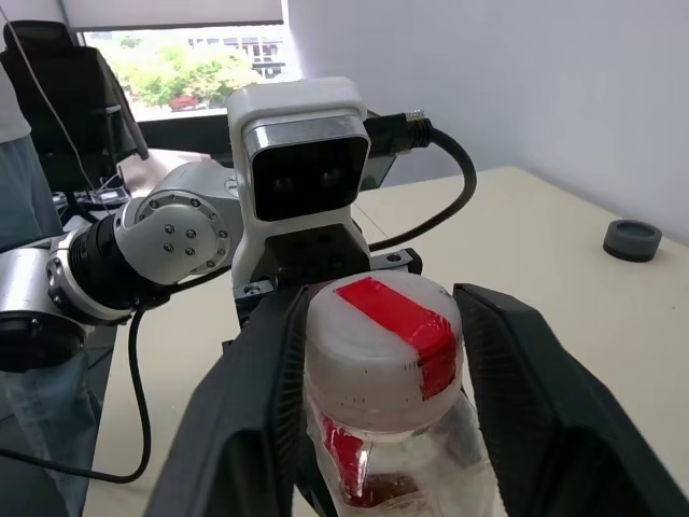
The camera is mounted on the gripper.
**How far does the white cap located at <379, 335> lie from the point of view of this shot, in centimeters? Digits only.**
8.8

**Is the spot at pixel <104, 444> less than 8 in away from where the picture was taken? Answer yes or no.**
No

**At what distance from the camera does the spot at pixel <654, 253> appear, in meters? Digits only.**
0.549

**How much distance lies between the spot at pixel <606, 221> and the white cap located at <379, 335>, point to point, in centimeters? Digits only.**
68.7

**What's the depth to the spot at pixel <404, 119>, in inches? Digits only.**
6.5

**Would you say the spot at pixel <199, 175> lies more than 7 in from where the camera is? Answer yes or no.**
Yes

